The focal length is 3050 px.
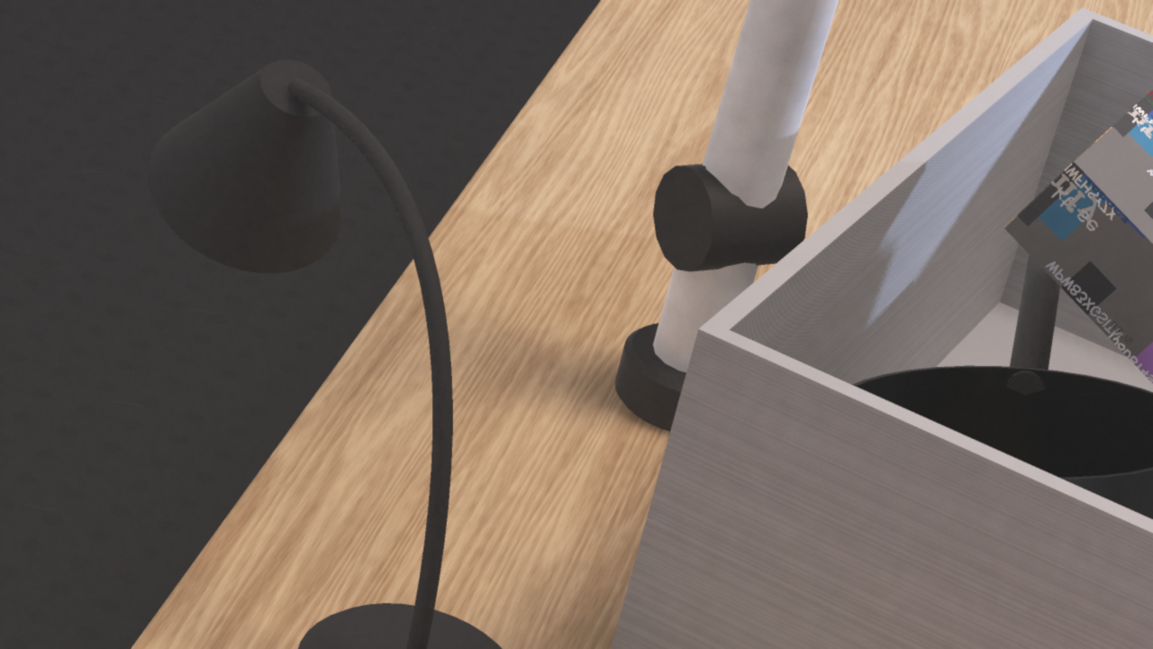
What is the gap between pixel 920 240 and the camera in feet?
5.950

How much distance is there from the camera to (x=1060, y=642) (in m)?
1.486

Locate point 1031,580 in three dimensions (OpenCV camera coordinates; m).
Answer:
(0.221, 0.124, 1.481)

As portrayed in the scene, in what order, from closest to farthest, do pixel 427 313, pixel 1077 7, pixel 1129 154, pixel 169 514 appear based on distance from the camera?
pixel 427 313, pixel 1129 154, pixel 1077 7, pixel 169 514

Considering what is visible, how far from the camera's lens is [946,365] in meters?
2.005

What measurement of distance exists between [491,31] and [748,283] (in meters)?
2.516

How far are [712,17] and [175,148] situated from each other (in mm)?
841

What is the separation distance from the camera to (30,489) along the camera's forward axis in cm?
309.8

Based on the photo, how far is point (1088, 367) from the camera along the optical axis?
204.6cm

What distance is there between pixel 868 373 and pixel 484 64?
242.9 centimetres

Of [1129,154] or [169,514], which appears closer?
[1129,154]

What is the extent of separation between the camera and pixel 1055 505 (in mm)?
1460

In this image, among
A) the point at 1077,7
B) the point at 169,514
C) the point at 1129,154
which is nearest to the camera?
the point at 1129,154

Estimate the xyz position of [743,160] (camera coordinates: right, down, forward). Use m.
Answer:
(0.098, -0.096, 1.784)

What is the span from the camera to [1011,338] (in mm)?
2058

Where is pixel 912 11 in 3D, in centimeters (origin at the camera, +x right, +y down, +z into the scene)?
(27.9, -26.0, 253.2)

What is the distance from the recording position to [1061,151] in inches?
80.29

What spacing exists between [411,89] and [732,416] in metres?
2.610

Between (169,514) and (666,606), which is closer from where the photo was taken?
(666,606)

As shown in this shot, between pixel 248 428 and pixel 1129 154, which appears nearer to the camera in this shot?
pixel 1129 154

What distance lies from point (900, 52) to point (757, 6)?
2.366ft

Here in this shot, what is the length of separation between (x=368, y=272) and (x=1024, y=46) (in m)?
1.289

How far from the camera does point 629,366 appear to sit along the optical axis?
6.109 ft
